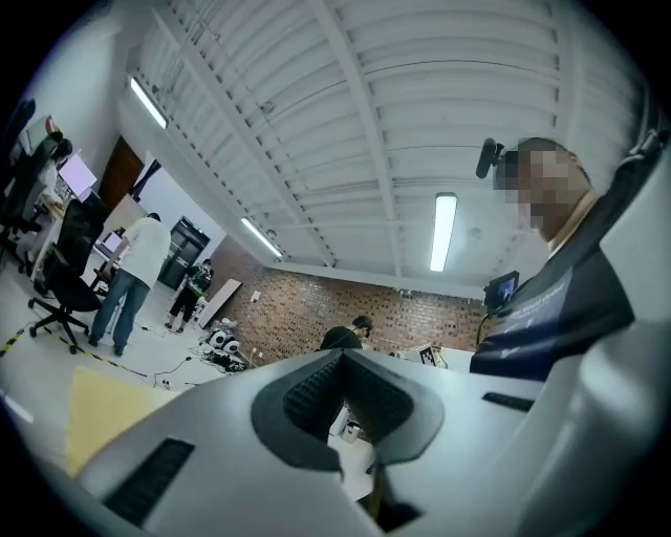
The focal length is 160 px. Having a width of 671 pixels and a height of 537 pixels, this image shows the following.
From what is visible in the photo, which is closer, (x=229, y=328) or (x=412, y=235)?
(x=412, y=235)

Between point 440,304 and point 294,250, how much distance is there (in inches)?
125.33

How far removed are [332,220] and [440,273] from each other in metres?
1.97

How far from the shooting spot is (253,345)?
118.36 inches

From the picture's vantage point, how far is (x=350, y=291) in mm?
2923

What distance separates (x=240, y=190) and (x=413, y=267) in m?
3.39

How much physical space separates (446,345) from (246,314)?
4189mm

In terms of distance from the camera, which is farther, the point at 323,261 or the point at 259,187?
the point at 323,261

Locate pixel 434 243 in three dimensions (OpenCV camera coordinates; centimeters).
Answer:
(101.8, -26.9, 151.4)

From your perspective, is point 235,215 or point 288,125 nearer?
point 288,125

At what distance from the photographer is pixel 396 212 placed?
5.946ft

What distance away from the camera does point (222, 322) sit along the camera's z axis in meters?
3.32

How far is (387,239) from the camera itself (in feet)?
7.62

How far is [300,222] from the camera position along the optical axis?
8.061 feet

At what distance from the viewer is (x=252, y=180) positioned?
2172mm

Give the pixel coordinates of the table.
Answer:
[100, 413]

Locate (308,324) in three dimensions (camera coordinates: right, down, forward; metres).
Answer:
(-0.543, 1.032, 2.836)

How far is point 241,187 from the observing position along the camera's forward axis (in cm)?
235.6
